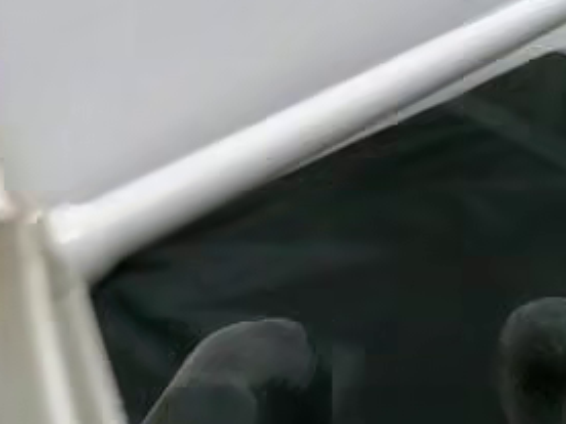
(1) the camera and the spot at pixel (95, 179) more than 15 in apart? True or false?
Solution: True
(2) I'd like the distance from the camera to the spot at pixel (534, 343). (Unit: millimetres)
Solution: About 87 mm
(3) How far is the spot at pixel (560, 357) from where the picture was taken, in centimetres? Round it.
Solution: About 8 cm
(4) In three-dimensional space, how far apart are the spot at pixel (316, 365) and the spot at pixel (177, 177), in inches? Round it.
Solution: About 17 in
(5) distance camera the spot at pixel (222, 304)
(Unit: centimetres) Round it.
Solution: About 44 cm
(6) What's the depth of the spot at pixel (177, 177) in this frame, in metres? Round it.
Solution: About 0.51 m
